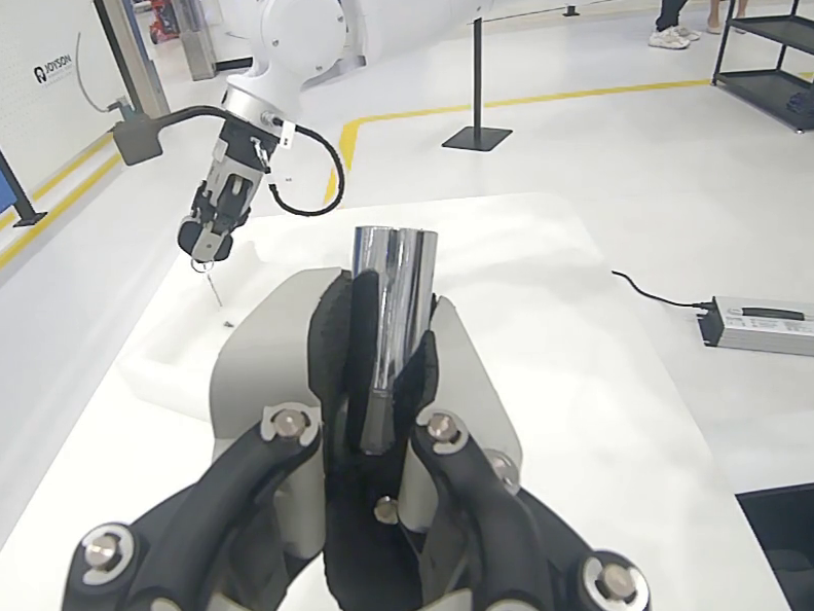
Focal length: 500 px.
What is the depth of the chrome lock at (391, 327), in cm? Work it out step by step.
Physical span ≈ 5.2 cm
Opposite edges: (385, 451), (396, 227)
Span in the image = √((396 − 385)² + (451 − 227)²) = 224 px
Depth = focal length × physical span ÷ span in the image = 500 × 5.2 ÷ 224 = 11.6 cm
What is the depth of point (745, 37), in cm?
317.9
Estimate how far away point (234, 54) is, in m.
4.952
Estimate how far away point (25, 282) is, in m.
2.140
